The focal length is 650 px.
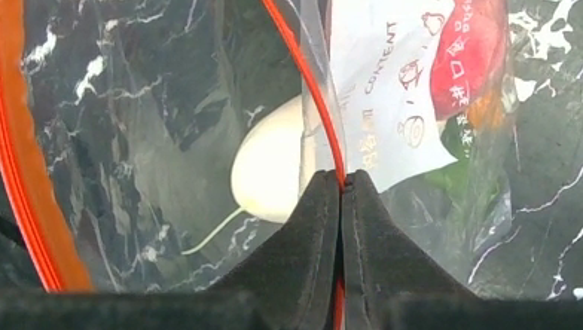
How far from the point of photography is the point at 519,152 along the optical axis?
35.7 centimetres

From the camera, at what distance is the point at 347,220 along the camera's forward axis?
112mm

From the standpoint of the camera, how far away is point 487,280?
0.373m

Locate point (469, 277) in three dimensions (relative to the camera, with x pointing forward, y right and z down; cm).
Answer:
(35.6, 9.9, 6.2)

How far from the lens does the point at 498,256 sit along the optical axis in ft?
1.212

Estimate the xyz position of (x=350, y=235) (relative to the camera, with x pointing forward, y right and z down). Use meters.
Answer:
(0.105, 0.010, 0.011)

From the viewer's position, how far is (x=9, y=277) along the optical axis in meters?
0.436

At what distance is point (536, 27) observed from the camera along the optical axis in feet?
1.124

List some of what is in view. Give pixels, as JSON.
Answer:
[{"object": "bag", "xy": [150, 36]}, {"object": "white radish", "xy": [275, 162]}, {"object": "red-pink ball", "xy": [469, 23]}, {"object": "white label", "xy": [374, 6]}, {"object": "zipper", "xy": [6, 6]}]

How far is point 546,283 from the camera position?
14.44 inches

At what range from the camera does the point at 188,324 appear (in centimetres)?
3.6
